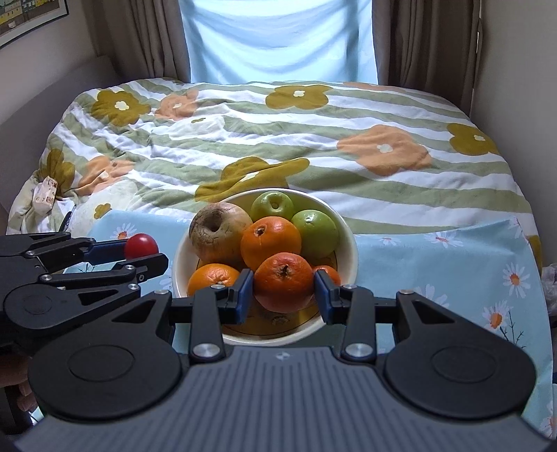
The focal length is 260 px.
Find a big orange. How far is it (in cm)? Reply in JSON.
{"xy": [271, 240], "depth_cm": 22.3}
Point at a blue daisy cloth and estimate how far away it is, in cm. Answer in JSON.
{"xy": [452, 264], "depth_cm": 26.4}
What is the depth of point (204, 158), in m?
0.788
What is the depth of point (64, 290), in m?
0.101
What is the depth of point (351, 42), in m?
1.165
